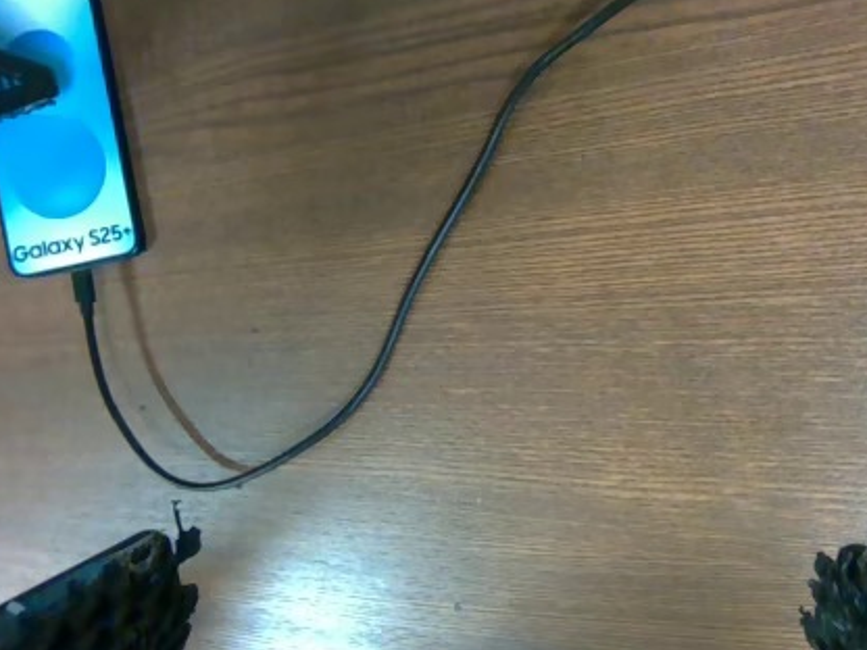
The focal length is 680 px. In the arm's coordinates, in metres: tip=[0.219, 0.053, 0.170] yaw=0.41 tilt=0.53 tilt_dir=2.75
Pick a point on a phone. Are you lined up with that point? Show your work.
Phone: pixel (67, 203)
Spot straight below the gripper: (688, 393)
Error right in the image ≈ -0.338 m
Error up in the image ≈ 0.088 m
Image right, in the arm's axes = (cos(yaw), sin(yaw)) = (cos(0.41), sin(0.41)) = (0.917, 0.399)
Image up, in the arm's axes = (-sin(yaw), cos(yaw)) = (-0.399, 0.917)
Move = error right × image right + error up × image up = -0.338 × (0.917, 0.399) + 0.088 × (-0.399, 0.917) = (-0.345, -0.054) m
New position = tip + move = (0.219, 0.053) + (-0.345, -0.054) = (-0.126, -0.001) m
Length of the move = √((-0.345)² + (-0.054)²) = 0.349 m
Lined up (within 0.02 m)? 0.349 ≥ 0.02, so no
